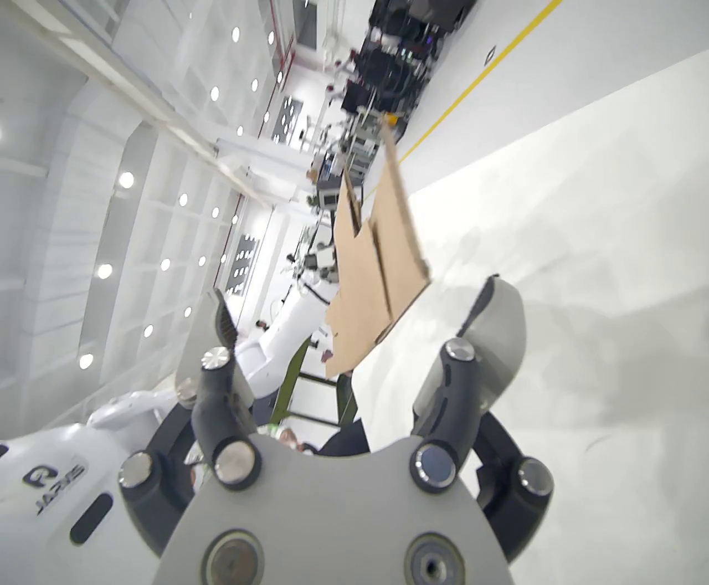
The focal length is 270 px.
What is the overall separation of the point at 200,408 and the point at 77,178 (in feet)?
16.787

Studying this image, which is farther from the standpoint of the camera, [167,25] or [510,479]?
[167,25]

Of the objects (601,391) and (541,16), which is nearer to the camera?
(601,391)

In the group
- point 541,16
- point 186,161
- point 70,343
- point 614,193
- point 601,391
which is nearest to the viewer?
point 601,391

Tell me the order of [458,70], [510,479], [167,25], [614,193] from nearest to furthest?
[510,479]
[614,193]
[458,70]
[167,25]

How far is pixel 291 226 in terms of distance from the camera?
280.58 inches

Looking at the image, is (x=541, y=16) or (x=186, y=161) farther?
(x=186, y=161)

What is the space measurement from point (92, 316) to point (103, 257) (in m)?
1.030

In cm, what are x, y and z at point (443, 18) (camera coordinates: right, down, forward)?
(119.9, -317.6, 285.9)

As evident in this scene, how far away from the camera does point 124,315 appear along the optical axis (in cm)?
474.6

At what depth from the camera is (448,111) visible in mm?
2565

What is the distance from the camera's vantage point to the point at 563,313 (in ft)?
0.738

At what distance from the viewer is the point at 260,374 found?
1.886ft

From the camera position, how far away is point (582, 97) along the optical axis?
987mm

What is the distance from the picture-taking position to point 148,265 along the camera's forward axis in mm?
4964

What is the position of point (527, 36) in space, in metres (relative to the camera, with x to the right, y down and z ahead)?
(1.204, -1.622, 1.523)

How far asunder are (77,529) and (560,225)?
0.623 m

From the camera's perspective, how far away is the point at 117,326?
463.0 centimetres

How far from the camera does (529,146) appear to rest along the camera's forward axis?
32.6 centimetres

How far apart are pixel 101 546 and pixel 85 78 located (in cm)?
492.5

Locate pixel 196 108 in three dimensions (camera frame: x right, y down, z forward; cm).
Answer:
(-266.3, -317.4, 454.7)

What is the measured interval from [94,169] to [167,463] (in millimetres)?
5259

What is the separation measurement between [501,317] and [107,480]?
0.504 metres
